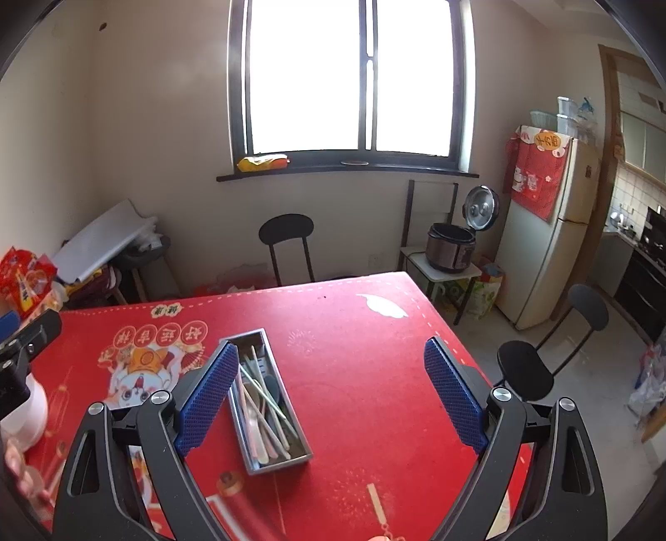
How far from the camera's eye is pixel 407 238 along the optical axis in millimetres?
1566

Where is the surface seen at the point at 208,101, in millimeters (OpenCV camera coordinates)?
(-574, -843, 930)

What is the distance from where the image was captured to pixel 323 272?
61.59 inches

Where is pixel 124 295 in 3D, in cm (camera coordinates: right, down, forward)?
(-97.1, 9.0, 94.6)

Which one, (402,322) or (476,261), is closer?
(402,322)

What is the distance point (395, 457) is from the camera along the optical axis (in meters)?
0.321

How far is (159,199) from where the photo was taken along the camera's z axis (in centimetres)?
110.2

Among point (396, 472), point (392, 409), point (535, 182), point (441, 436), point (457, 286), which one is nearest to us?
point (396, 472)

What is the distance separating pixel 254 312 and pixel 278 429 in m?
0.328

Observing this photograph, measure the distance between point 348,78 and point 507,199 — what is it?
135.9 cm

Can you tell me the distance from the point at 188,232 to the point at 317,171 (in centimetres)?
75.4

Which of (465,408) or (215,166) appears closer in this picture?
(465,408)

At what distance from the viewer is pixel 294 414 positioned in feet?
1.166

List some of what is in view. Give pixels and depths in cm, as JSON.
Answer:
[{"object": "rice cooker", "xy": [452, 246], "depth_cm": 121.1}, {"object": "utensils", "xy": [262, 404], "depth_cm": 38.2}, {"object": "fridge", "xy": [545, 233], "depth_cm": 114.3}]

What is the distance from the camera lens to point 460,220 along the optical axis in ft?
5.166

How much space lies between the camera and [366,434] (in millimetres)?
360

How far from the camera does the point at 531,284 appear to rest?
131.1 cm

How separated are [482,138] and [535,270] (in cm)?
92.6
